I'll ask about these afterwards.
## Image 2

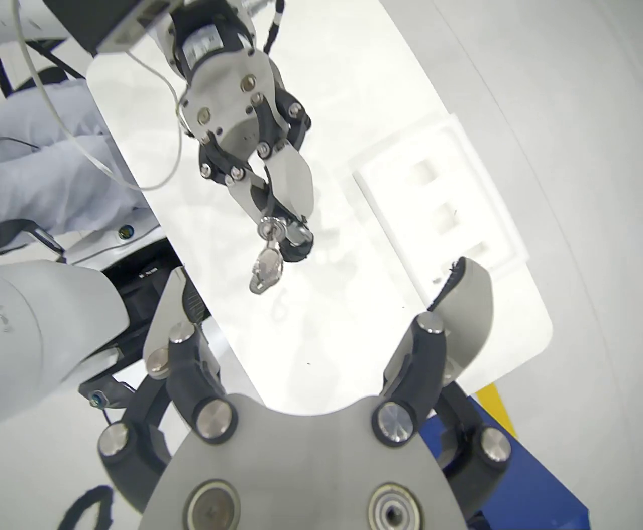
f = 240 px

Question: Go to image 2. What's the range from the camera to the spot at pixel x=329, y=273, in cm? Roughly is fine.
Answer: 47 cm

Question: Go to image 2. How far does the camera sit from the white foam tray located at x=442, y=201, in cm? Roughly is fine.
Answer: 43 cm

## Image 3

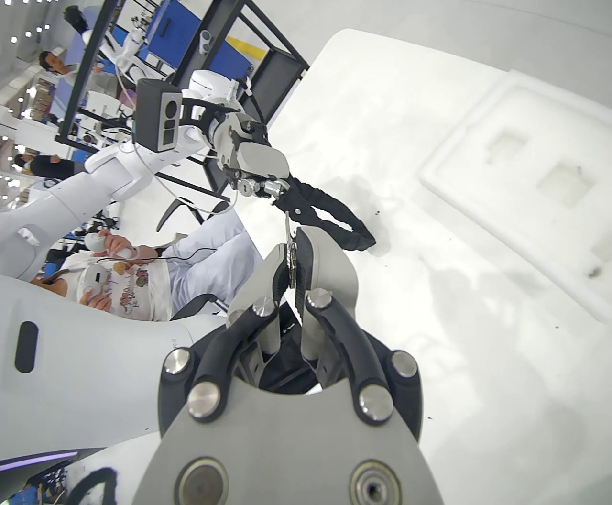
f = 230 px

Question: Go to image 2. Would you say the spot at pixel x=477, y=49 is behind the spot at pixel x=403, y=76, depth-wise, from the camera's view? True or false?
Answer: True

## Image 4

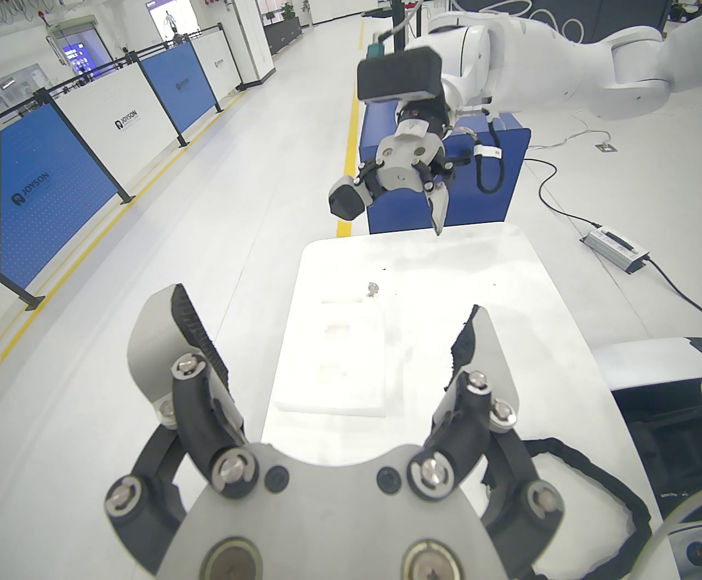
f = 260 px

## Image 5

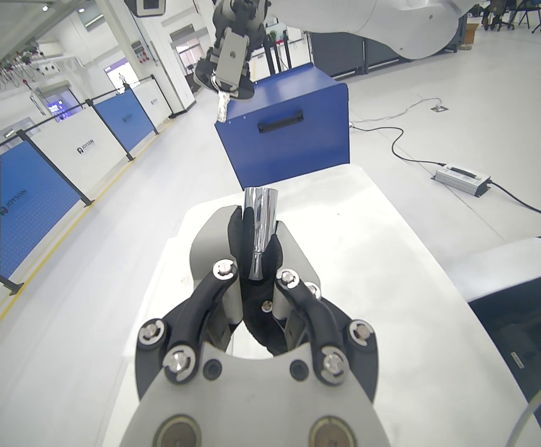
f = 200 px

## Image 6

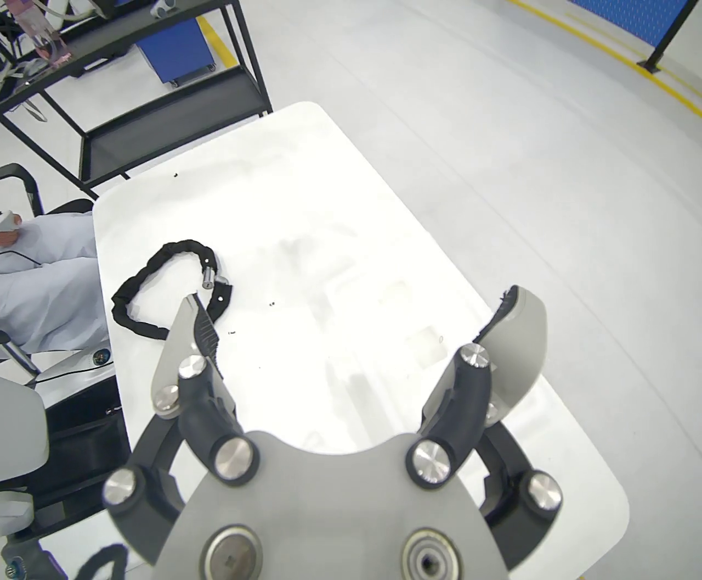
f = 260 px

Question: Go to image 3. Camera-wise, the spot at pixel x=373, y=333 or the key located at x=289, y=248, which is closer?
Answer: The key located at x=289, y=248

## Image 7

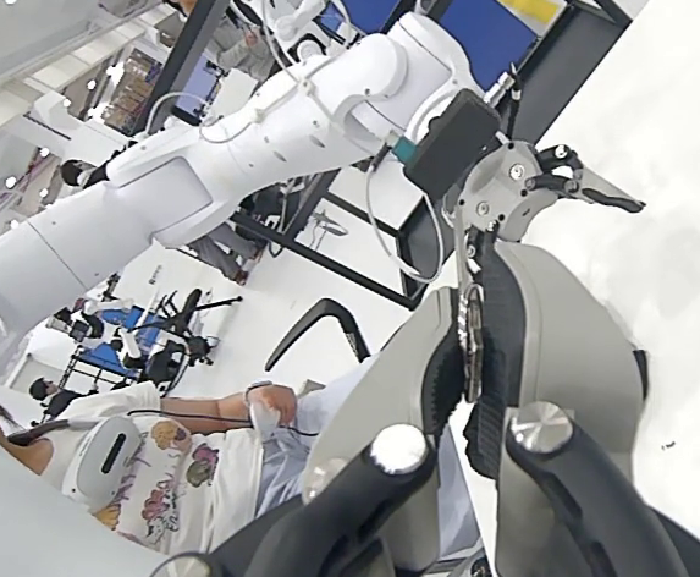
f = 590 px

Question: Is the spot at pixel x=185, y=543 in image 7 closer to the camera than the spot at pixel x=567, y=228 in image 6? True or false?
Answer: True

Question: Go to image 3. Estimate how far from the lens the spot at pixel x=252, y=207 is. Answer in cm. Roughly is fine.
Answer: 70 cm

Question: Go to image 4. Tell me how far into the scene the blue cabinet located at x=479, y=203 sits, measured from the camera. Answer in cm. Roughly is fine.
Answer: 74 cm

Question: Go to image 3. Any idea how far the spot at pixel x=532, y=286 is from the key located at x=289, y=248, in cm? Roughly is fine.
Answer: 37 cm

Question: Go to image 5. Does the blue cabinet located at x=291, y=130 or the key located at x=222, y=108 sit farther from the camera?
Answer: The blue cabinet

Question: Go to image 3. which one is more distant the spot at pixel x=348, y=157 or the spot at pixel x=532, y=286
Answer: The spot at pixel x=348, y=157

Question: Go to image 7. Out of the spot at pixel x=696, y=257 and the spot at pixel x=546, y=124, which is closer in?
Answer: The spot at pixel x=696, y=257

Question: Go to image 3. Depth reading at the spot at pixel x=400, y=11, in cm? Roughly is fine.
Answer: 115 cm

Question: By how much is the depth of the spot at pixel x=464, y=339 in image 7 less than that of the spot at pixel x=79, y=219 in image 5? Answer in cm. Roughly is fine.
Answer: 253 cm

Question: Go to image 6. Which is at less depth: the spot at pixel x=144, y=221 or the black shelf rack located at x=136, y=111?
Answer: The spot at pixel x=144, y=221

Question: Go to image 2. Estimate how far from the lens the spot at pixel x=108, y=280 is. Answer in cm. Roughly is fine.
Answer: 47 cm

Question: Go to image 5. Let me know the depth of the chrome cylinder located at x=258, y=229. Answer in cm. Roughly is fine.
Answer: 11 cm

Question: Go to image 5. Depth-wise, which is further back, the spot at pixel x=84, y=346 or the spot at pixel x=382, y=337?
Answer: The spot at pixel x=84, y=346

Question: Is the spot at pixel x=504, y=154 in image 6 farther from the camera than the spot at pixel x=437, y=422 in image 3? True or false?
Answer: True

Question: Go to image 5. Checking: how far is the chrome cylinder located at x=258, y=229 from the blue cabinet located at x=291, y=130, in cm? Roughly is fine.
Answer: 63 cm

